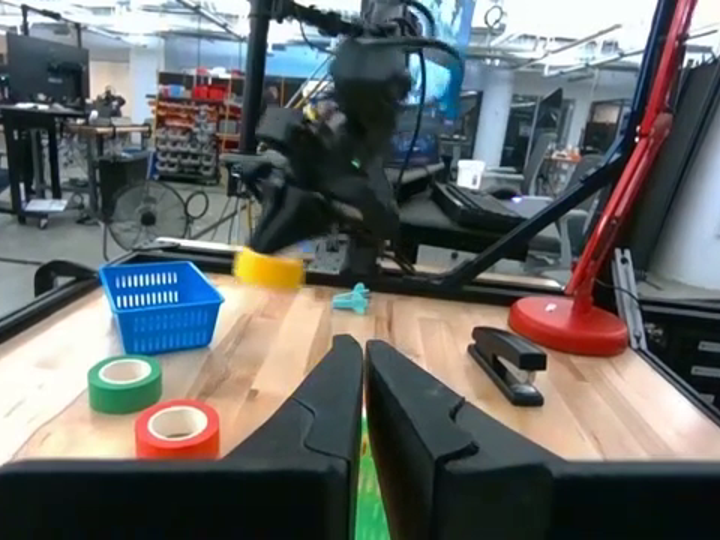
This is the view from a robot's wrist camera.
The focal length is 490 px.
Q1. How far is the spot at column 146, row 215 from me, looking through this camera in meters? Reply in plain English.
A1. The depth at the spot at column 146, row 215 is 3.20 m.

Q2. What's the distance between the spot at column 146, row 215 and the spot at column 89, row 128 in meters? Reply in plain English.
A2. From the spot at column 146, row 215 to the spot at column 89, row 128 it is 0.69 m.

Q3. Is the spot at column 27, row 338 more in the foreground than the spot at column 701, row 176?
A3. yes

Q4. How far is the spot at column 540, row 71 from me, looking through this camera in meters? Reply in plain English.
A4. The depth of the spot at column 540, row 71 is 4.04 m.

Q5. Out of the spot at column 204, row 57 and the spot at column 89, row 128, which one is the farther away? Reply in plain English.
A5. Depth comparison of the spot at column 204, row 57 and the spot at column 89, row 128: the farther is the spot at column 204, row 57.

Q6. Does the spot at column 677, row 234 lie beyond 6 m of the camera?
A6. no

